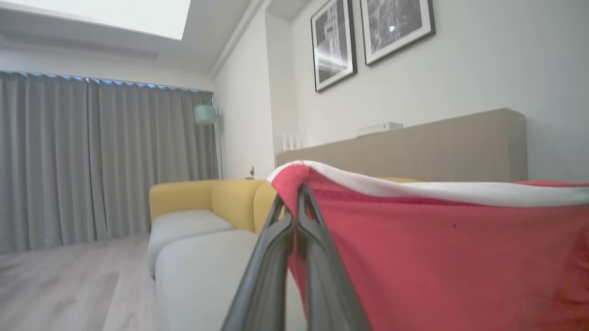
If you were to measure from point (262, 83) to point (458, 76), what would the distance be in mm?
1505

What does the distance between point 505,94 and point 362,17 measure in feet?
3.09

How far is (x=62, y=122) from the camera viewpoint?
8.305 feet

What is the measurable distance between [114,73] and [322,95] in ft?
9.19

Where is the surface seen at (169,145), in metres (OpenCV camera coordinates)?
(-1.784, -0.424, 3.175)

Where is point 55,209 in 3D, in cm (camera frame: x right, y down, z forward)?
(-279.6, 40.2, 249.0)

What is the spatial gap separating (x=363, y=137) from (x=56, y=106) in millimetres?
3481

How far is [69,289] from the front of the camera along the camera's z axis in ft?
4.79

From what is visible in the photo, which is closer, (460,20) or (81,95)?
(460,20)

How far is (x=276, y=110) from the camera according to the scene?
195.1 centimetres

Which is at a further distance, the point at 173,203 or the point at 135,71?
the point at 135,71

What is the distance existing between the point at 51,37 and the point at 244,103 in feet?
7.84

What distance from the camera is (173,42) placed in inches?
107.22

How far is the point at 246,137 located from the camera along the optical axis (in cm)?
241.9

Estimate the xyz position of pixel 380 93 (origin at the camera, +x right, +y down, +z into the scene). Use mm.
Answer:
(513, -491, 1334)

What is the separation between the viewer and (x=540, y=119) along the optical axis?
2.535ft

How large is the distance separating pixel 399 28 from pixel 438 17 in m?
0.19

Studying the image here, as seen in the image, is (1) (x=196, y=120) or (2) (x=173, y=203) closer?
(2) (x=173, y=203)

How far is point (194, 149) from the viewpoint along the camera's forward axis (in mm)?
3361

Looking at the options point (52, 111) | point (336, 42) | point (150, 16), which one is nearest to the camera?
point (336, 42)

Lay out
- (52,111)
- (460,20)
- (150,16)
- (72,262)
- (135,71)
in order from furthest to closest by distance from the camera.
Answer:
(135,71)
(52,111)
(150,16)
(72,262)
(460,20)

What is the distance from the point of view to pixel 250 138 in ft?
7.65

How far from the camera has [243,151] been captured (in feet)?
8.26
